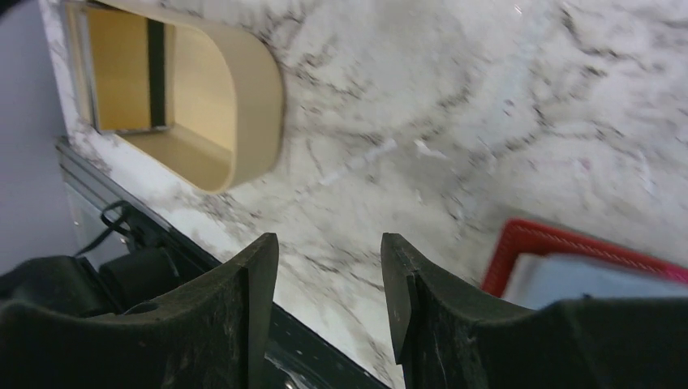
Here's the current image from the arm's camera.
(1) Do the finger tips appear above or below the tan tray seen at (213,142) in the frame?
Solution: below
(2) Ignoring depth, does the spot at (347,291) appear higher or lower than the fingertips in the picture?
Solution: lower
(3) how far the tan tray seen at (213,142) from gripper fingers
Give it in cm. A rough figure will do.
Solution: approx. 17 centimetres
